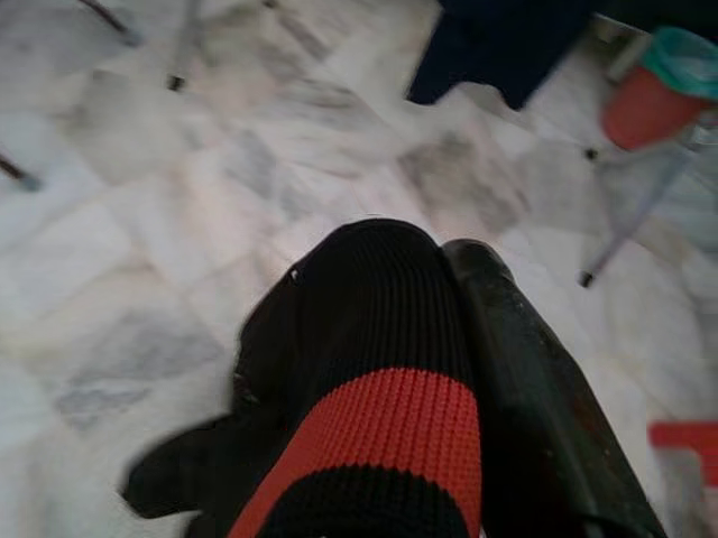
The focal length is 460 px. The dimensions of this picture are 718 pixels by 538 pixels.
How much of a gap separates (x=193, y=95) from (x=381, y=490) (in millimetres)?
1128

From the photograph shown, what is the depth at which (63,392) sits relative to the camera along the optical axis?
2.320ft

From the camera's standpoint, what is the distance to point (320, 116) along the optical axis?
110.9cm

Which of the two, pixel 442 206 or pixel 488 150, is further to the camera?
pixel 488 150

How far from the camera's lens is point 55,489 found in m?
0.646

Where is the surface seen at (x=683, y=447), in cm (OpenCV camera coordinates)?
(59.6, 33.4, 84.1)

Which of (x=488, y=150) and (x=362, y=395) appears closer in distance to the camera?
(x=362, y=395)

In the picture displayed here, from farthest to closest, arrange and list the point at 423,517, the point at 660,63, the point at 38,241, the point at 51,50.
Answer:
1. the point at 660,63
2. the point at 51,50
3. the point at 38,241
4. the point at 423,517

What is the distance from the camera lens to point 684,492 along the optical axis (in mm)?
880

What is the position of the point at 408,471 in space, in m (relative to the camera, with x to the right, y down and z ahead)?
(0.007, 0.029, 0.064)

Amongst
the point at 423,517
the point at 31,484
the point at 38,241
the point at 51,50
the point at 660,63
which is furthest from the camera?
the point at 660,63

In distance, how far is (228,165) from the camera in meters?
0.970

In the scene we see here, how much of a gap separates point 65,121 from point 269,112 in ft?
1.377

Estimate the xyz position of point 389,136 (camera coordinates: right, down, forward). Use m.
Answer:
(0.073, -0.325, 1.138)

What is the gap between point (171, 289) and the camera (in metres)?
0.827

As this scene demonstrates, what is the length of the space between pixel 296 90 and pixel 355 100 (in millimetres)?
150

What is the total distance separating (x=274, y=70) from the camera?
115.0 cm

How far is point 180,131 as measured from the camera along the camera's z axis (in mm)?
979

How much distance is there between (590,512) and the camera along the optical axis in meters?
0.063

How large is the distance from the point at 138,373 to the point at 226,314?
17.1 cm

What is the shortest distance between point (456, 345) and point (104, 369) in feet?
2.671

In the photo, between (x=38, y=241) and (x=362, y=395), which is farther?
(x=38, y=241)

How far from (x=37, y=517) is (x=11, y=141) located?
0.674 meters
